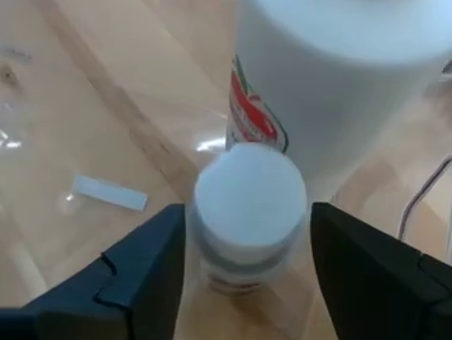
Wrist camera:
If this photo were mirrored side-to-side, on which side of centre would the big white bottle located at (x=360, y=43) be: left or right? left
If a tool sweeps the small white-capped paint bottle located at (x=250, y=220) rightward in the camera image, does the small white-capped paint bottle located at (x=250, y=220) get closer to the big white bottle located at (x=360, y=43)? yes
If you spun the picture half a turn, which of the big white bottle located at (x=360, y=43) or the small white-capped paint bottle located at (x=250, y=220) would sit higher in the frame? the small white-capped paint bottle
